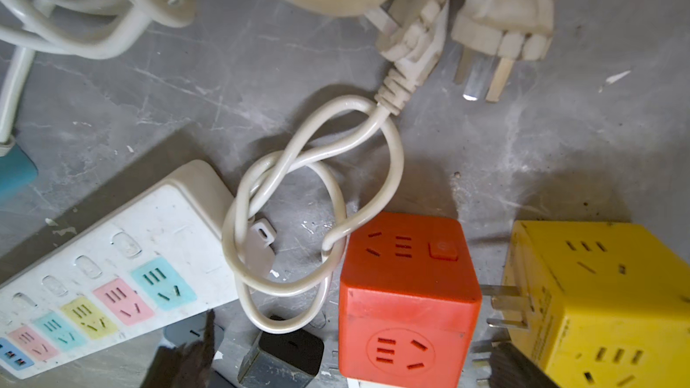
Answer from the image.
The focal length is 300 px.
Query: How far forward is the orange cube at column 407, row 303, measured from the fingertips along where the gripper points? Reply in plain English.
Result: Around 1.1 inches forward.
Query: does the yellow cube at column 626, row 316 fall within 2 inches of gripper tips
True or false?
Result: False.
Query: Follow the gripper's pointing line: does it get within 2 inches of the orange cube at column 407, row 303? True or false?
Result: True.
